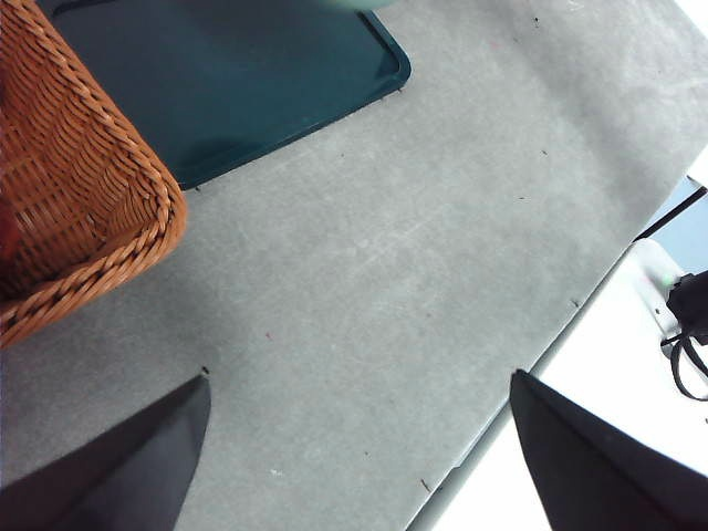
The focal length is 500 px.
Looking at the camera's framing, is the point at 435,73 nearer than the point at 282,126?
No

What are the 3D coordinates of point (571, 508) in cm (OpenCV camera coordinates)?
(3.9, 4.5, 9.3)

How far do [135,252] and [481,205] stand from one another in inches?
11.71

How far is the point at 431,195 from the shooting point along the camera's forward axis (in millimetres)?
426

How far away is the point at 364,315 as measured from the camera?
1.169ft

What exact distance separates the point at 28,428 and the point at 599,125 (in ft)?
1.928

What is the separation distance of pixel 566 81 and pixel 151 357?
0.524 m

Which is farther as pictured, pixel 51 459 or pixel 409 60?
pixel 409 60

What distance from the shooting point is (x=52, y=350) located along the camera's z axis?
271 mm

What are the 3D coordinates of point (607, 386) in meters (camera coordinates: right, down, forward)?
(0.207, 0.102, 0.425)

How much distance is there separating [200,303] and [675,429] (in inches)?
16.23

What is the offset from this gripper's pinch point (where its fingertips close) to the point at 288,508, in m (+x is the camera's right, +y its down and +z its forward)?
(-0.044, 0.110, 0.167)

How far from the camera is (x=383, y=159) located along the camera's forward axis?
0.418 metres

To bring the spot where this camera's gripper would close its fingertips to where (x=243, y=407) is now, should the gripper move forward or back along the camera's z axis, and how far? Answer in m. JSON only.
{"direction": "forward", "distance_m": 0.177}

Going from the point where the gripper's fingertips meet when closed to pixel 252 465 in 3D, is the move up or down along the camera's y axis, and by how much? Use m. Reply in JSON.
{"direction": "down", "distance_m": 0.085}

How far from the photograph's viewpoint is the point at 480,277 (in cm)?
41.4

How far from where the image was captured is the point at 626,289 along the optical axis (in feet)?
1.581

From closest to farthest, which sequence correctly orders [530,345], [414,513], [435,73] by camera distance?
[414,513]
[530,345]
[435,73]

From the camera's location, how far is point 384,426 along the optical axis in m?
0.332

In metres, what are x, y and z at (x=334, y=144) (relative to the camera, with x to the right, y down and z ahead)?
(-0.022, -0.098, 0.402)

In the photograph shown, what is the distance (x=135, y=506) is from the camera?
8.9 cm

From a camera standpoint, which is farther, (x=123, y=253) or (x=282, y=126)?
(x=282, y=126)

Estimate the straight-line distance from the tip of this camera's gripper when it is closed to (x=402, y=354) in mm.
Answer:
238

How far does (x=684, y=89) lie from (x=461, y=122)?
0.422 metres

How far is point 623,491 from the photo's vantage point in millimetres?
77

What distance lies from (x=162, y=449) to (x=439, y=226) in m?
0.342

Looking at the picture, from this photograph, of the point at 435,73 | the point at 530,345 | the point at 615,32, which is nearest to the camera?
the point at 530,345
